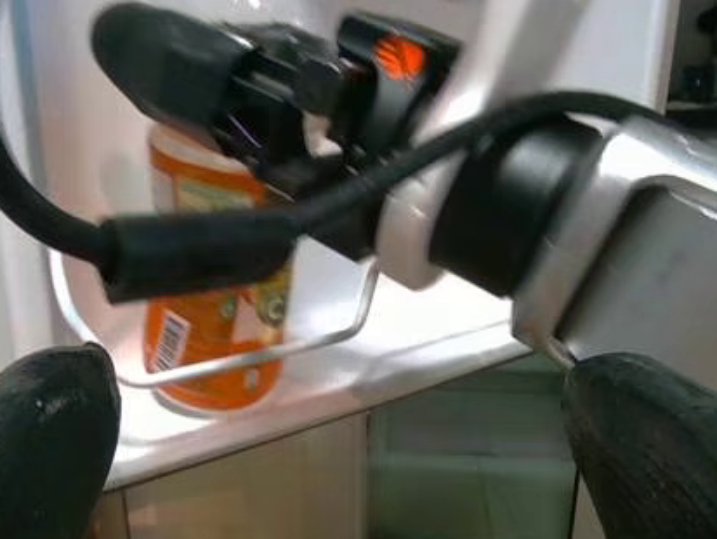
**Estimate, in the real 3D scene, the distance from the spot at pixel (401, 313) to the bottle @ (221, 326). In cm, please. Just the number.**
12.6

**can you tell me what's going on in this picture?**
a robot arm with a black gripper and a dangling cable is in front of an orange container on a white shelf with a wire rail, seen between two dark gripper fingers.

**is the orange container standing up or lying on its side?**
standing upright

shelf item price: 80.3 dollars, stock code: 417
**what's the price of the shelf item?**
80.3 dollars

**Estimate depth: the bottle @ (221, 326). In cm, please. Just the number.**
23.4

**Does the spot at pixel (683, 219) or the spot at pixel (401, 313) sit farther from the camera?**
spot at pixel (401, 313)

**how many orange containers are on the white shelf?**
just one

